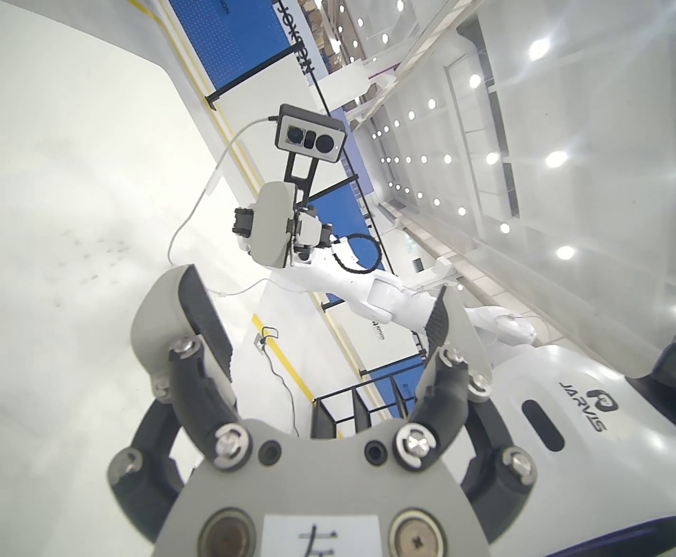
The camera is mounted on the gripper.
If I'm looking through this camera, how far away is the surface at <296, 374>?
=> 220.1 cm
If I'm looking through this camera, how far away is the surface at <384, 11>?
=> 495.5 cm
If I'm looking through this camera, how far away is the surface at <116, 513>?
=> 20.8 cm
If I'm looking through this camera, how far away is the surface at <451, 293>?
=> 11.4 cm
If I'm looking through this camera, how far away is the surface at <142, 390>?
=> 28.0 cm
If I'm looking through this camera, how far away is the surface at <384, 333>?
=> 388.4 cm
